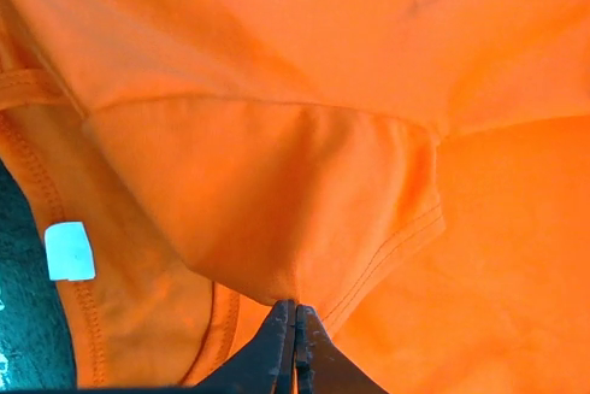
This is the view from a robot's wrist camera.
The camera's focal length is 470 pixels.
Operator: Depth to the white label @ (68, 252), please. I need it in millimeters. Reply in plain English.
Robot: The z-distance from the camera to the white label @ (68, 252) is 209 millimeters.
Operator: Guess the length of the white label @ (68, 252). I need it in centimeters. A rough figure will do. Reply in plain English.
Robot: The longest measurement of the white label @ (68, 252) is around 3 centimeters.
